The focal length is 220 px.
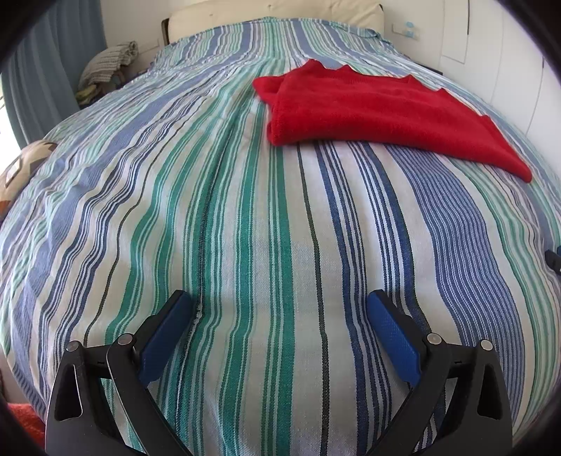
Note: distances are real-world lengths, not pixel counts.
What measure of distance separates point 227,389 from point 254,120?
0.212 meters

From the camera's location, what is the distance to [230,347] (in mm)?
76

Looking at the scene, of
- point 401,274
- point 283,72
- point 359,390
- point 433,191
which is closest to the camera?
point 359,390

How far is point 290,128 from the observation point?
15.2 cm

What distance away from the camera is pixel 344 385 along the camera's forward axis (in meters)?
0.064

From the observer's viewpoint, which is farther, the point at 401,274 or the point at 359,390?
the point at 401,274

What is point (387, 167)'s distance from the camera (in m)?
0.130

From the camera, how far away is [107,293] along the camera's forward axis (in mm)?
90

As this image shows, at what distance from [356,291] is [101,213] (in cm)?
18.0

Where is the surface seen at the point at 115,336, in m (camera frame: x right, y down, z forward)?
(-0.080, 0.051, 0.075)

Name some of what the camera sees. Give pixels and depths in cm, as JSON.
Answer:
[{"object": "striped bedspread", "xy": [217, 218], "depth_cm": 11.6}, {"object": "red knitted garment", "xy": [371, 112], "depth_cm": 15.4}]

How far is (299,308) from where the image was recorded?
0.083 meters

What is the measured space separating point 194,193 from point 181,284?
0.205 ft

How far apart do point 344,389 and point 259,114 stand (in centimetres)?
23.0

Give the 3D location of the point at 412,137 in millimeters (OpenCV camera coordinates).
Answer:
(112, -79, 141)

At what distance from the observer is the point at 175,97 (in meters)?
0.289

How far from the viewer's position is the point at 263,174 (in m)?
0.137

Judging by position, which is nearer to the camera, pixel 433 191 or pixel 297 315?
pixel 297 315
